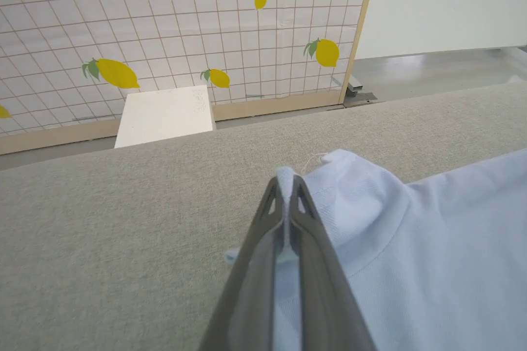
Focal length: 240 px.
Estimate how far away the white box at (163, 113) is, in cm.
59.9
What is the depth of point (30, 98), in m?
0.596
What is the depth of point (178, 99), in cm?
65.8
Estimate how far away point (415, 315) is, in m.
0.135
